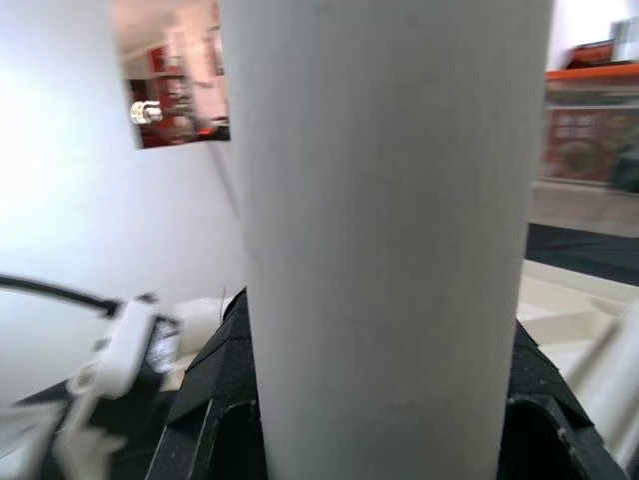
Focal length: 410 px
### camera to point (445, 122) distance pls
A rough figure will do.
Approx. 5 cm.

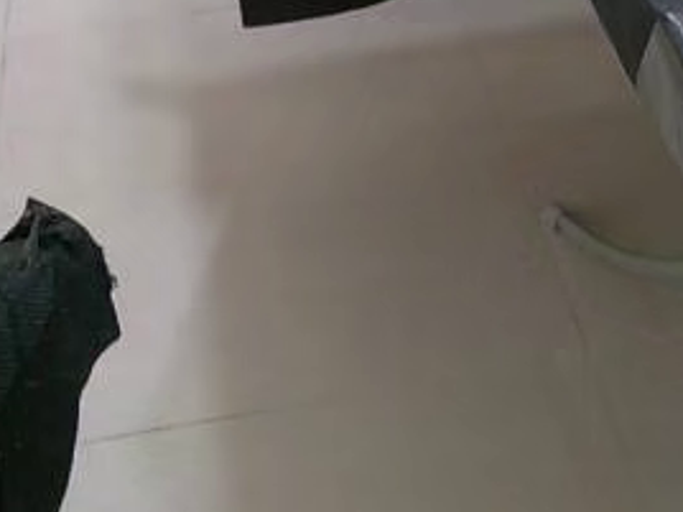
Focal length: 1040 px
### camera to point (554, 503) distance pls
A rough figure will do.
Approx. 88 cm.

